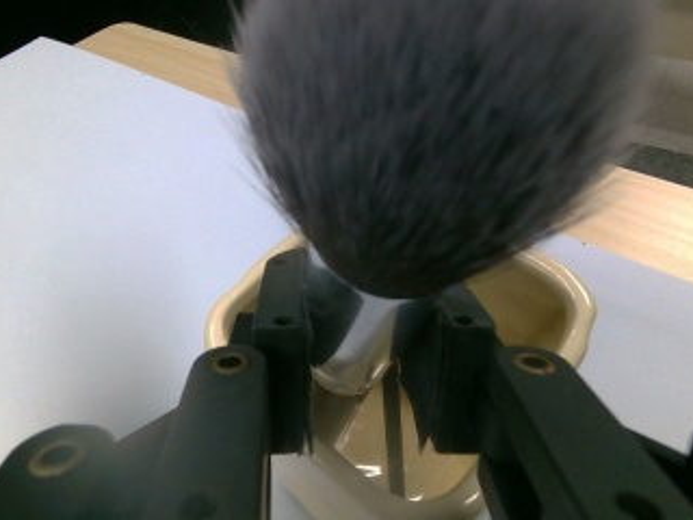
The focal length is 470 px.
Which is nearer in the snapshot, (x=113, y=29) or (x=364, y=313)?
(x=364, y=313)

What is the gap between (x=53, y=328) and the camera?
0.255 metres

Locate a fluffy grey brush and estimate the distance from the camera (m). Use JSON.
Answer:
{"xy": [442, 131], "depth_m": 0.055}

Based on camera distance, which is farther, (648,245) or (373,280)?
(648,245)

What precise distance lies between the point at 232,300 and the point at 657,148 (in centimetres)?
155.9

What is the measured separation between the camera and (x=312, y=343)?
9.1 centimetres

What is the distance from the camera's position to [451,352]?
0.256ft

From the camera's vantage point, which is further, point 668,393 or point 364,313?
point 668,393

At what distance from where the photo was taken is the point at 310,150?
0.198 ft

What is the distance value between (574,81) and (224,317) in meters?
0.082

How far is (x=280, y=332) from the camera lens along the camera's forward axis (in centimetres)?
7.7

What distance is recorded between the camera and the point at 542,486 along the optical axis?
0.056m

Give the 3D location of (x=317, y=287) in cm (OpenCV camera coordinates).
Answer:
(-0.5, 0.5, 8.5)

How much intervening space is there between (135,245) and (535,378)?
277 millimetres

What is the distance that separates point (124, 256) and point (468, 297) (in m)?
0.257

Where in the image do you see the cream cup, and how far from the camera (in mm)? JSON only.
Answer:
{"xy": [546, 297], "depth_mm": 133}

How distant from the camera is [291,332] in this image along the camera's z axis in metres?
0.077

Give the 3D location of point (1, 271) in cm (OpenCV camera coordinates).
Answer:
(-22.2, 0.8, 28.4)

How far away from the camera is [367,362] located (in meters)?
0.092
